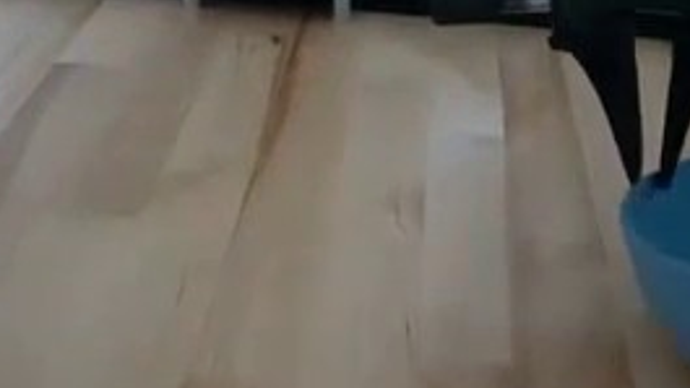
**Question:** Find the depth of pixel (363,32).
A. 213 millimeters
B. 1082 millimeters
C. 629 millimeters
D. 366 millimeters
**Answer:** C

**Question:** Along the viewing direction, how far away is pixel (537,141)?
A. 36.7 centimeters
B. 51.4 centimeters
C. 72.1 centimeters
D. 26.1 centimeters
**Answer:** B

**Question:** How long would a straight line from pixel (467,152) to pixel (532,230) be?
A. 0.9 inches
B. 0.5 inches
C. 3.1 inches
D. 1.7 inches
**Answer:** C

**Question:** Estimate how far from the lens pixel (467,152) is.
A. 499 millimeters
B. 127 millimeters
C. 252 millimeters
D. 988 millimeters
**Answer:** A

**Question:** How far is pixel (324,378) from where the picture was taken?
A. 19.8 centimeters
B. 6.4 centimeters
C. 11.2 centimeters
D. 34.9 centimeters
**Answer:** D

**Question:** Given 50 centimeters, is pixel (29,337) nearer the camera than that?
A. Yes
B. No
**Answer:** A

